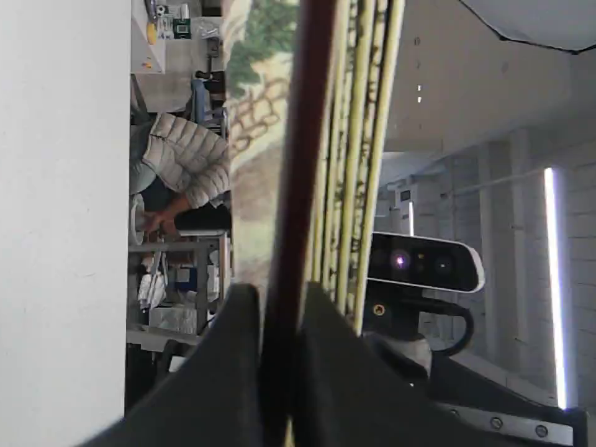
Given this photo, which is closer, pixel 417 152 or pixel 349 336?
pixel 349 336

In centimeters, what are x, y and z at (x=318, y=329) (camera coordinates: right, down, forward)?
(0.3, 1.8, 9.6)

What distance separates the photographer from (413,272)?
282 mm

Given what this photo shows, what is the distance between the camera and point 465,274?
0.917ft

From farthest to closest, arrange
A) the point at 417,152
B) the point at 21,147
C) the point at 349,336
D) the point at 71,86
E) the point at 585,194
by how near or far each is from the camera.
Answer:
1. the point at 417,152
2. the point at 585,194
3. the point at 71,86
4. the point at 21,147
5. the point at 349,336

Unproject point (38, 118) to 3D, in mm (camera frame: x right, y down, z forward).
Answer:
(-204, -83, 427)

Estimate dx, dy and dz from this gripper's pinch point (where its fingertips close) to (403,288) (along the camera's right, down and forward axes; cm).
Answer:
(5.9, 1.0, 16.5)

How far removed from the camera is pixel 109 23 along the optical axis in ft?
2.11

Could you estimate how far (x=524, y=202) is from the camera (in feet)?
17.05

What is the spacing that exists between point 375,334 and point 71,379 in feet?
1.15

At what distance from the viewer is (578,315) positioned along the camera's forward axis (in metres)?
4.82

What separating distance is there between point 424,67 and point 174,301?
11.768ft

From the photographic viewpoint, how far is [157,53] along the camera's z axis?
1.96 meters

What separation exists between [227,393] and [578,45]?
100.67 inches

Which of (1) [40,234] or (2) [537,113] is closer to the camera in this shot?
(1) [40,234]

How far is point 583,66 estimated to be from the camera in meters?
4.57

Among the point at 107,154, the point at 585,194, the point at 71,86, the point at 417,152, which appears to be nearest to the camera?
the point at 71,86

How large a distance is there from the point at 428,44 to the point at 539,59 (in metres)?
1.34

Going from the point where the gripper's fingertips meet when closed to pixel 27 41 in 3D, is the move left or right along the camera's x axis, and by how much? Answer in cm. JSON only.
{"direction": "left", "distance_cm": 19.7}

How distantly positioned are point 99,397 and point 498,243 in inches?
209.89

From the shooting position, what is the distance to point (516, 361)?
539.2cm

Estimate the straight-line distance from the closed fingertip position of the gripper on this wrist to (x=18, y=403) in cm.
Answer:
35.6

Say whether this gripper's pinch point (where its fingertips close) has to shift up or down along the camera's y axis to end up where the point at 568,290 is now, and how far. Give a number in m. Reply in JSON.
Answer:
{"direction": "down", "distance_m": 0.529}

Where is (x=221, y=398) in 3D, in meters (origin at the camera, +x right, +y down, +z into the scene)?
(-0.010, 0.023, 0.074)

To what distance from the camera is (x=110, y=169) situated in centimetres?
65.0

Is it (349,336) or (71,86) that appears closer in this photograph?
(349,336)

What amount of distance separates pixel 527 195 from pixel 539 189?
13.4 centimetres
